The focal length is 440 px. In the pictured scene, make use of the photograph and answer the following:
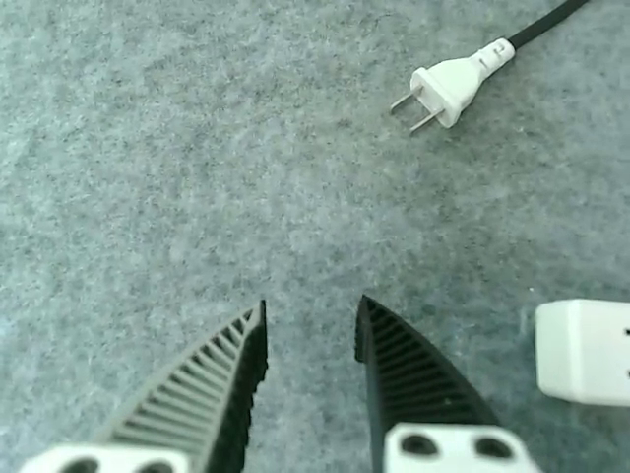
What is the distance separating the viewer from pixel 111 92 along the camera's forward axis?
0.194 m

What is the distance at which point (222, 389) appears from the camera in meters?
0.091

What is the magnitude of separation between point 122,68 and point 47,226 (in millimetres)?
75

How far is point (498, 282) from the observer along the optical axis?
159 millimetres

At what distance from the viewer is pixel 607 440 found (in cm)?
14.4

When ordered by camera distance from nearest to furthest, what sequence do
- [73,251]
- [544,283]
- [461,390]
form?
1. [461,390]
2. [544,283]
3. [73,251]

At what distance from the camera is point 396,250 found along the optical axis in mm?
165

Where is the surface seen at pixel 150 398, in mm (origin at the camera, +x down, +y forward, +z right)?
(32, 89, -33)

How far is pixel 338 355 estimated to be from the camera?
15.8 cm

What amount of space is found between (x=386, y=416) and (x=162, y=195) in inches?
5.14

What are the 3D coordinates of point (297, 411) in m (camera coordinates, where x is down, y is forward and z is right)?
(0.061, 0.154, -0.005)

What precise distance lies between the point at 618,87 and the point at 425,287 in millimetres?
110

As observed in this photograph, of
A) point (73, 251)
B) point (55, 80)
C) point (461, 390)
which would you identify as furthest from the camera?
point (55, 80)

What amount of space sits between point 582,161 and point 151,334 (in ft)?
0.568

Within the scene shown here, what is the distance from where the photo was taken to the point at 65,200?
18.4cm

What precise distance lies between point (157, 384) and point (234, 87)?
13.4 centimetres

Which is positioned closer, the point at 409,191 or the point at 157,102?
the point at 409,191

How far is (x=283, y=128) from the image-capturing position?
0.181 m

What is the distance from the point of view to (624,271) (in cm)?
15.6

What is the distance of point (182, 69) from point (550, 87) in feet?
0.497

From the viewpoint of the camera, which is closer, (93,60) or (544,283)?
(544,283)

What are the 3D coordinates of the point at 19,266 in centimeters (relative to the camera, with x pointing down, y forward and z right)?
(1.3, 17.9, -11.8)

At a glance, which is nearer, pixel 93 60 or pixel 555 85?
pixel 555 85
